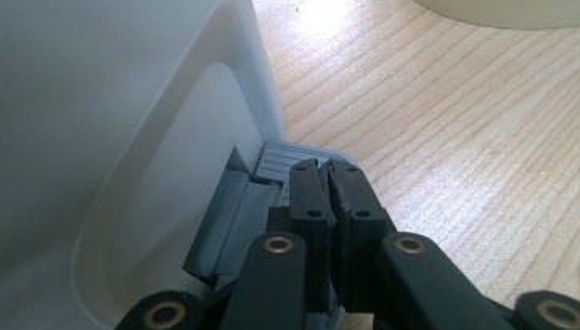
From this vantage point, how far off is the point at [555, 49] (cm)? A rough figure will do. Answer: Approximately 15 cm.
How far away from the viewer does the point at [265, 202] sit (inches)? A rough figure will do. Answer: Approximately 4 in.
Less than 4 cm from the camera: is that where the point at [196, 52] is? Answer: no
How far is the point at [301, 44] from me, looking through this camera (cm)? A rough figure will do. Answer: Roughly 18 cm.
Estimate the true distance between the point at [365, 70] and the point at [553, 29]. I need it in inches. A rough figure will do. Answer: Close to 3 in.
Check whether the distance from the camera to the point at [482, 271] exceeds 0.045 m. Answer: yes
